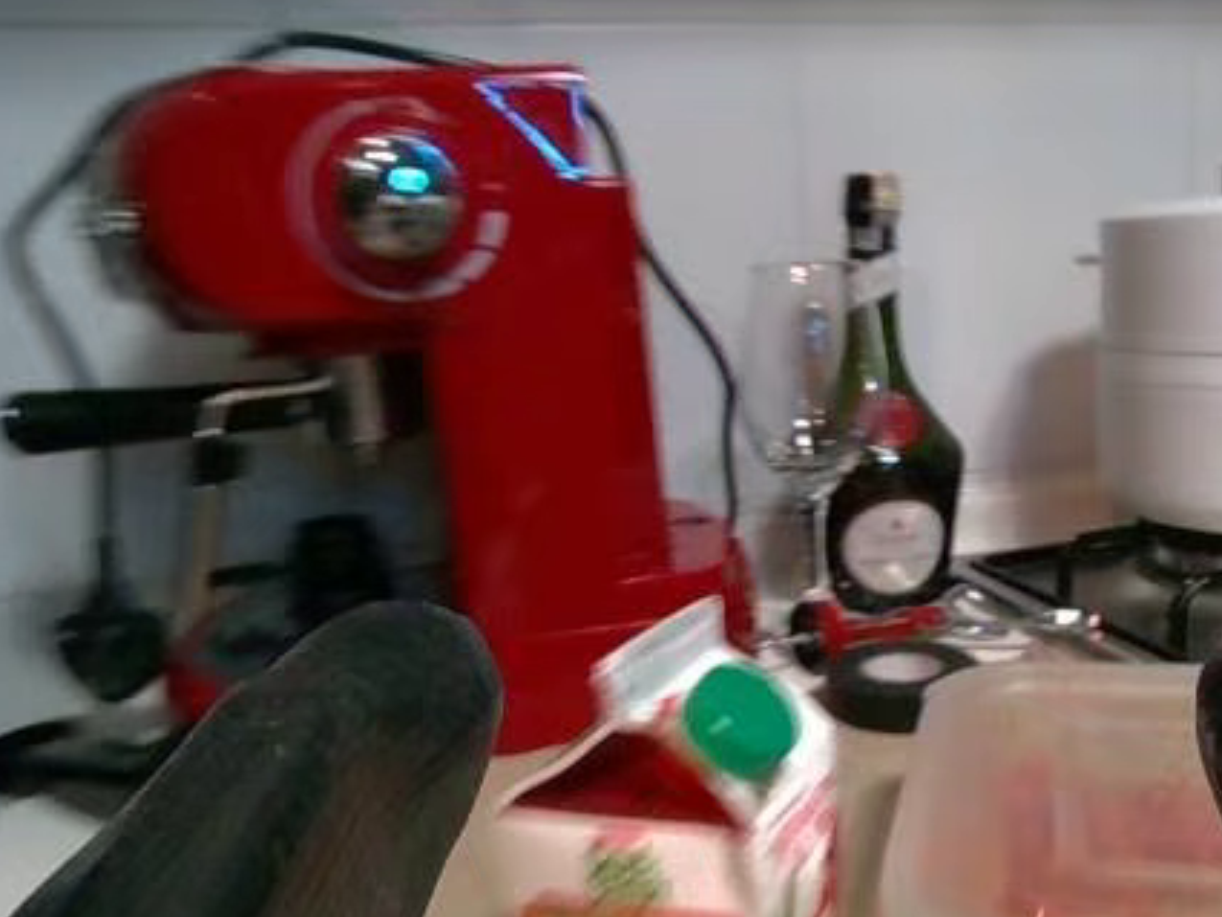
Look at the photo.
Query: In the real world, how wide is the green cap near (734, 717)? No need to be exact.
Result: 28 mm
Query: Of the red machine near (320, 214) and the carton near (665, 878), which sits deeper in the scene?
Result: the red machine
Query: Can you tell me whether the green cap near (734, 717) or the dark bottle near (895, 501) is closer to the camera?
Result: the green cap
